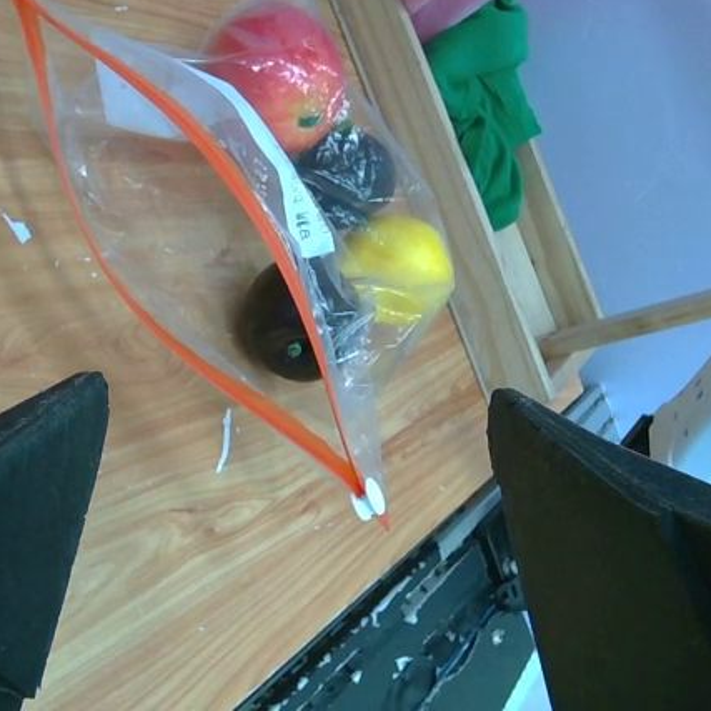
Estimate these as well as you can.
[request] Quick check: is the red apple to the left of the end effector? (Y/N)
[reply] Y
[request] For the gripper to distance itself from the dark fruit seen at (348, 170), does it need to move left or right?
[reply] left
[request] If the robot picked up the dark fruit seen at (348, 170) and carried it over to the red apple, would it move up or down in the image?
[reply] up
